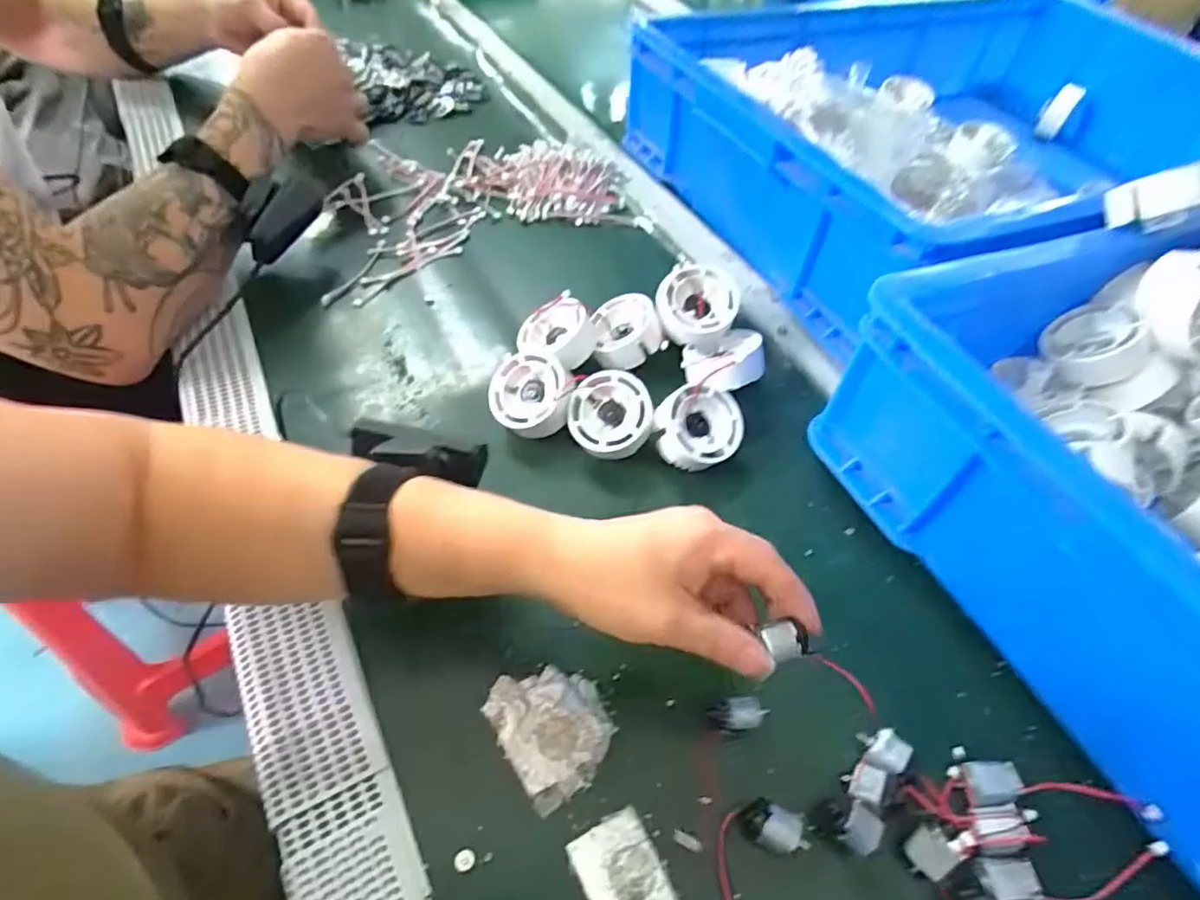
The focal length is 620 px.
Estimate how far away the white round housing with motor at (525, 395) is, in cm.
42.7
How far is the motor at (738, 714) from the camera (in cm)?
31.8
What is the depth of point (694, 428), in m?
0.397
